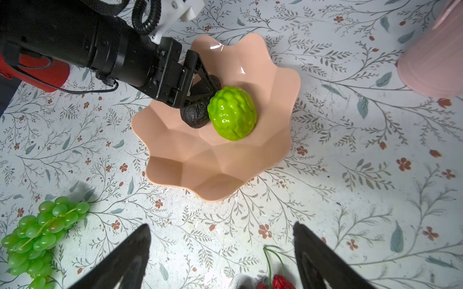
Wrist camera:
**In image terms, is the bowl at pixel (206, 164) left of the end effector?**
Yes.

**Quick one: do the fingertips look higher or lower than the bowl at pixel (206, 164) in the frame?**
Lower.

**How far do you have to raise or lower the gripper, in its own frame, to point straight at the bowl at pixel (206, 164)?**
Down: 61mm.

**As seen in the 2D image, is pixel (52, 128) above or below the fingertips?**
Above.

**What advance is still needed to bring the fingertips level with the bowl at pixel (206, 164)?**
156mm.

